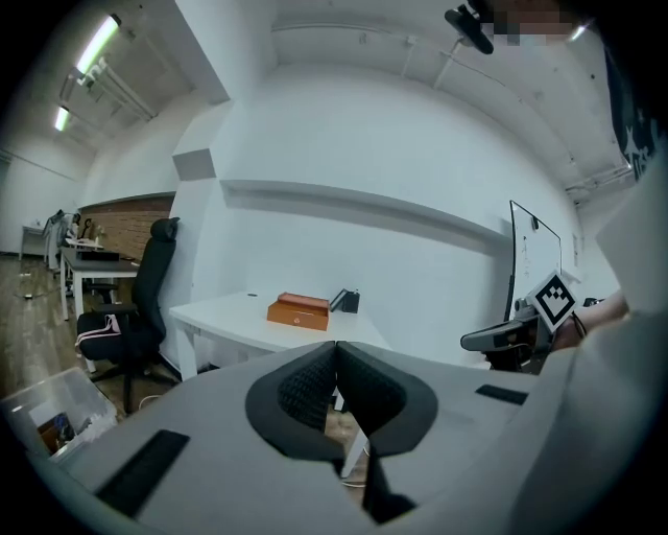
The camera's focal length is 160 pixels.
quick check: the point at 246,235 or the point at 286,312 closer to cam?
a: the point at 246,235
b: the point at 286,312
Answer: b: the point at 286,312
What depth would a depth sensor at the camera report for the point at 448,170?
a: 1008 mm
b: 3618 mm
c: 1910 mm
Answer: a: 1008 mm
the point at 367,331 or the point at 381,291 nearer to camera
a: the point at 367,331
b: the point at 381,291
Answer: a: the point at 367,331
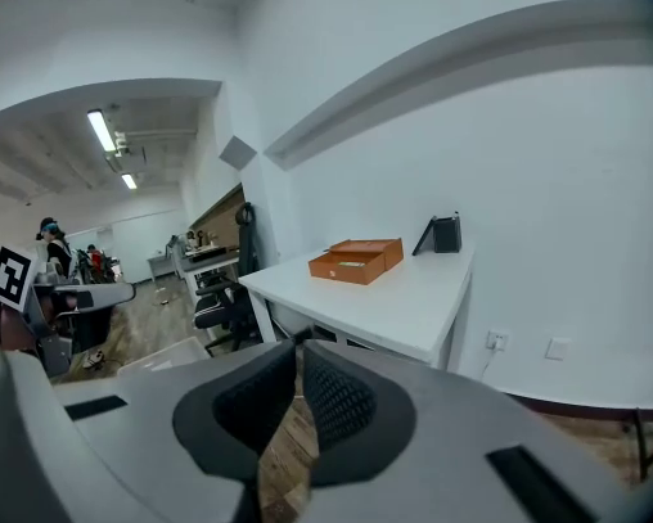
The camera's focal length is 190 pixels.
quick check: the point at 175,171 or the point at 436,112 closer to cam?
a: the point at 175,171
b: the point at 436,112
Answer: b: the point at 436,112
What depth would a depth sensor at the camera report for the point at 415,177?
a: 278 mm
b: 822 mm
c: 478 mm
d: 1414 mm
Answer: b: 822 mm
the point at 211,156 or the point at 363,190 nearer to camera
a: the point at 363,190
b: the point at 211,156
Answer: a: the point at 363,190
